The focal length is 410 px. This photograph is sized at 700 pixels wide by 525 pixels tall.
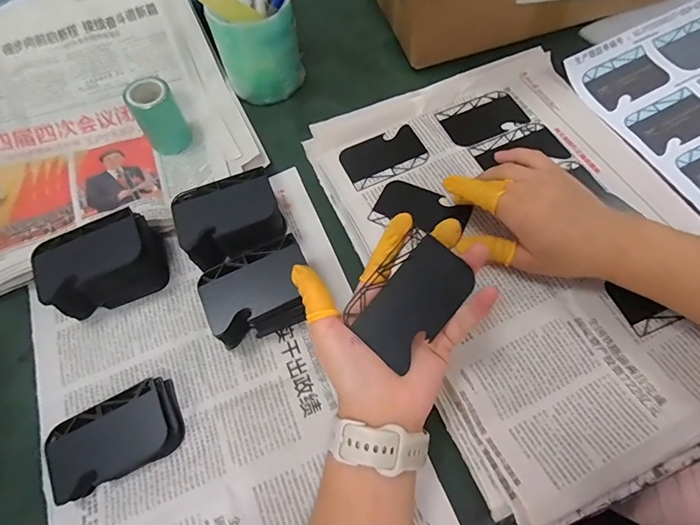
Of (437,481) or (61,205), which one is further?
(61,205)

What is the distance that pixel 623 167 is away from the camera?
0.387 meters

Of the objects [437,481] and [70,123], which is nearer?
[437,481]

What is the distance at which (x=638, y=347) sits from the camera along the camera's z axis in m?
0.316

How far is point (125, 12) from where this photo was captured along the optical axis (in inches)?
16.51

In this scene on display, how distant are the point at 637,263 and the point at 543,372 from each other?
4.06 inches

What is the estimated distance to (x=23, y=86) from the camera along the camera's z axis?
409mm

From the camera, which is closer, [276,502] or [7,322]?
[276,502]

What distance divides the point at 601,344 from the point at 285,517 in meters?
0.270

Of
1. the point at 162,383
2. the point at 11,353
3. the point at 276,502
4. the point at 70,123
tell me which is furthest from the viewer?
the point at 70,123

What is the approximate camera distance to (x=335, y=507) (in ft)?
0.775

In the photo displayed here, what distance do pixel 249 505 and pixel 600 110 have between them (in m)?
0.485

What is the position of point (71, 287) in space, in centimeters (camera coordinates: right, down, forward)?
(-21.6, 1.9, 31.5)

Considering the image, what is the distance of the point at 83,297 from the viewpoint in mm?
332

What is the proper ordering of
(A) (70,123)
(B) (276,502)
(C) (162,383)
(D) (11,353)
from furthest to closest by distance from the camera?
(A) (70,123) > (D) (11,353) > (C) (162,383) > (B) (276,502)

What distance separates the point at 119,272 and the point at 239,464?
176 mm

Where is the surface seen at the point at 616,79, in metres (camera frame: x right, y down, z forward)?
(0.284, -0.195, 0.434)

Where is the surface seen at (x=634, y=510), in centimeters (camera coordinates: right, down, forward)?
(27.4, 23.9, 39.3)

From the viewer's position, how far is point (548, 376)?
31.2 centimetres

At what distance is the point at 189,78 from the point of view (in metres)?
0.441

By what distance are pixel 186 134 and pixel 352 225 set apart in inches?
7.98

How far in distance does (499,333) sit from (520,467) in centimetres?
9.6

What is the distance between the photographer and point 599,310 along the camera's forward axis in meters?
0.331
